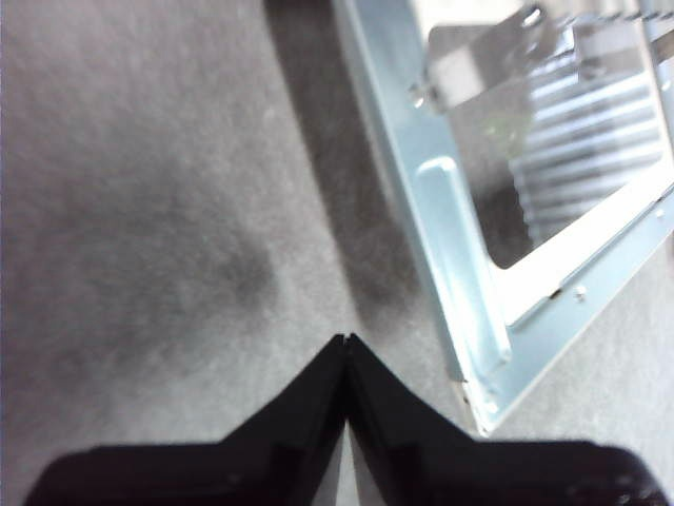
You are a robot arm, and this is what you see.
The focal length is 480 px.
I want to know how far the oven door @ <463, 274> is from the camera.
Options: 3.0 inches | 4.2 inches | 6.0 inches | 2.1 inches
6.0 inches
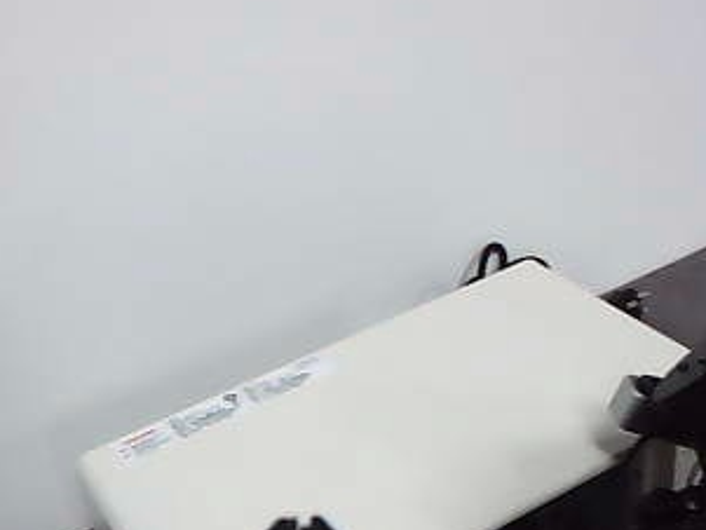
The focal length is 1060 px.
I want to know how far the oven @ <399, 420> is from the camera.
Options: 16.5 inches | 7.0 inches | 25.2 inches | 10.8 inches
25.2 inches
